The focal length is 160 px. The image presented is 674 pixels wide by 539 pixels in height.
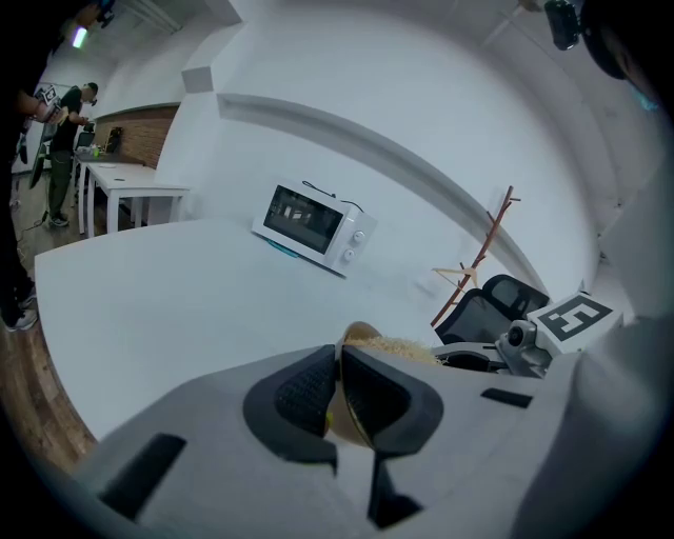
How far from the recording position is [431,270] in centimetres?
104.6

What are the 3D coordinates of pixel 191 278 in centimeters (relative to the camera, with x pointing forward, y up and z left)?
(24.1, -1.9, 27.9)

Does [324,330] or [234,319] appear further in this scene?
[324,330]

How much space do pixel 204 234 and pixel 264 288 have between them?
296mm

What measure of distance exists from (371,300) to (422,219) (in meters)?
0.750

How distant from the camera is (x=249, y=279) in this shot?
1.102ft

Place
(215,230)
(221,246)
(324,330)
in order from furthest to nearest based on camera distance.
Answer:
(215,230), (221,246), (324,330)

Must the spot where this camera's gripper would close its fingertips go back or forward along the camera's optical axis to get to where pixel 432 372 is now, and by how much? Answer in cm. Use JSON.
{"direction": "back", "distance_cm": 4.7}

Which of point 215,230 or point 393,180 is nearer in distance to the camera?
point 215,230

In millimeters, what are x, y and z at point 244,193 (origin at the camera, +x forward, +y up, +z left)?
(969, 536, 650)

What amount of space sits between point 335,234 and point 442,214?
0.861m

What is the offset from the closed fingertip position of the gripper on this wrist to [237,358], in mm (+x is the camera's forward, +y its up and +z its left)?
(65, -66, 140)

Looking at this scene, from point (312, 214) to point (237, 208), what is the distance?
821 mm

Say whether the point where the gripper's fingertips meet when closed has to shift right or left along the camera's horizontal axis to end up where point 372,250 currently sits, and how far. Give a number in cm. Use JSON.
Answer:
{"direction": "right", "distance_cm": 22.6}

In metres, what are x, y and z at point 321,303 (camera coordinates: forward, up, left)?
(0.395, -0.089, 0.039)

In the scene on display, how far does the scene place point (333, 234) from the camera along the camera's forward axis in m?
0.551

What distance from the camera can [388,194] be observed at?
92.9 centimetres

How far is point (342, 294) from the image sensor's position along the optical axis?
493mm

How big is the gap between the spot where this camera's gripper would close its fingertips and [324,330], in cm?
21.8

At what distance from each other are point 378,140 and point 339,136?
256 mm

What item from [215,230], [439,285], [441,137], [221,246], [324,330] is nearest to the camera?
[324,330]

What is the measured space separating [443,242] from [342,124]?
1.015 meters

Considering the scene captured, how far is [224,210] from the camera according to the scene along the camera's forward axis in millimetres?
1008

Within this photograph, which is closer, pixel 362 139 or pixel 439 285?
pixel 362 139

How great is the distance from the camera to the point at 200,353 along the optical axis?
15.0 centimetres

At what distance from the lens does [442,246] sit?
39.20 inches

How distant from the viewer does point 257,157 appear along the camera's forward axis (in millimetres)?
898
